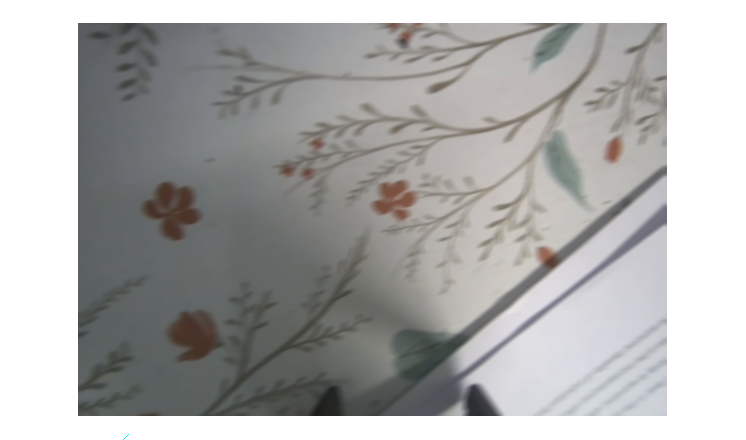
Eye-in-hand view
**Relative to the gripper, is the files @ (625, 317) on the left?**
no

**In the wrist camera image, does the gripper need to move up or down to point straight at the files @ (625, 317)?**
up

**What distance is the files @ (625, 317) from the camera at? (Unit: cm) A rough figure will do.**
11 centimetres

